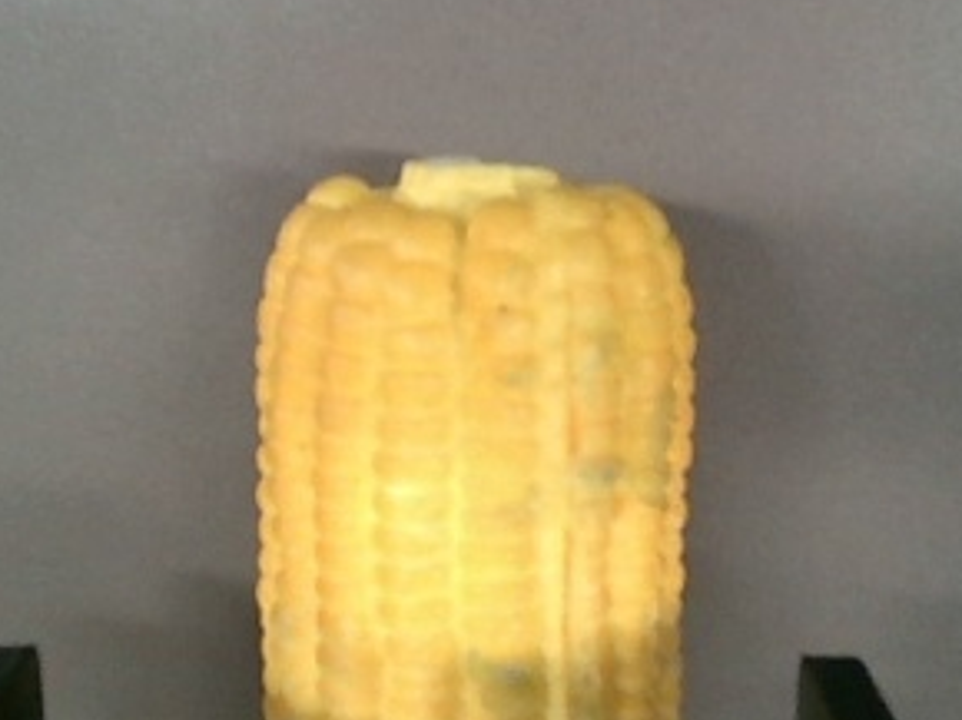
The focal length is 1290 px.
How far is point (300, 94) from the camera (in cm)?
17.3
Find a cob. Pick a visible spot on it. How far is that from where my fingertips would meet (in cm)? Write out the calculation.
Where the fingertips would meet: at (431, 685), depth: about 16.4 cm
Cob: at (476, 326), depth: about 13.3 cm
Forward = object depth - fingertip depth = 13.3 - 16.4 = -3.1 cm
Right of the fingertips: about 0.7 cm
Down from the fingertips: about -4.8 cm
Straight-line distance = sqrt(forward^2 + right^2 + down^2) = sqrt((-3.1)^2 + 0.7^2 + (-4.8)^2) = 5.8 cm
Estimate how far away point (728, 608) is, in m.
0.18
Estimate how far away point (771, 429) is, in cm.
17.7
